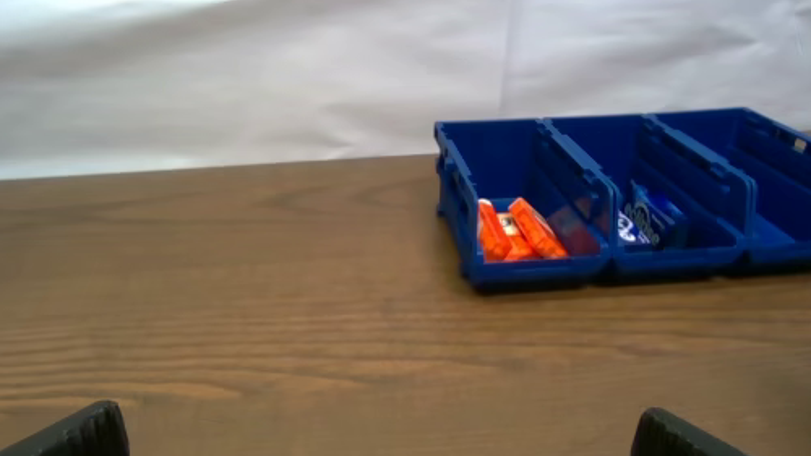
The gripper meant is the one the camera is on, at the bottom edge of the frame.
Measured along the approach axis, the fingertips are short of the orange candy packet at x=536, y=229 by 31.3 centimeters.
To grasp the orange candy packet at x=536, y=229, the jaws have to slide right.
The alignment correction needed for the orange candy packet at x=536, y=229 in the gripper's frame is 11.2 centimeters right and 10.0 centimeters down.
